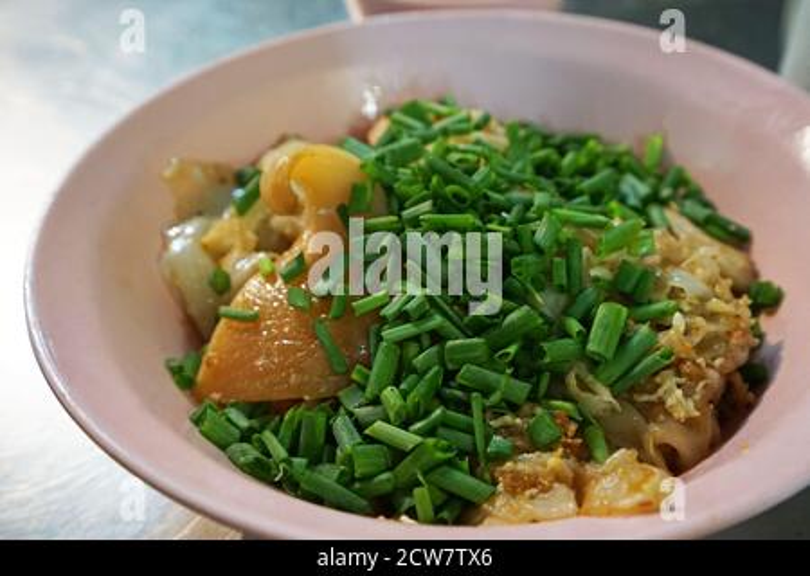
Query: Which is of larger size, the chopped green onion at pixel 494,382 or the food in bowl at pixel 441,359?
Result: the food in bowl
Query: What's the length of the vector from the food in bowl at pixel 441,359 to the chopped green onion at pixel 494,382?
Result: approximately 1.2 cm
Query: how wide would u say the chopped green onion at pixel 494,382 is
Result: approximately 0.4 cm
